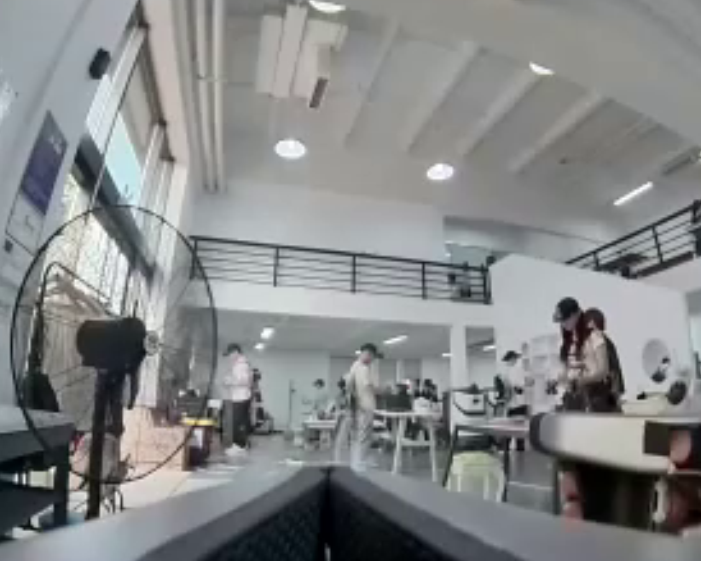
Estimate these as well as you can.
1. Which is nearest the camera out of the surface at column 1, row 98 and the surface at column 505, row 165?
the surface at column 1, row 98
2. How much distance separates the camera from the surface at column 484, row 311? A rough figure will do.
~21 feet
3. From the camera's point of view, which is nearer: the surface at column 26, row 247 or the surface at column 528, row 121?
the surface at column 26, row 247
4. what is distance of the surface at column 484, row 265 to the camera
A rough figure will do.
~22 feet
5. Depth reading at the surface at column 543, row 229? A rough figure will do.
~22 feet
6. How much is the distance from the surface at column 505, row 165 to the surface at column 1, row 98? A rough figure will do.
~23 feet
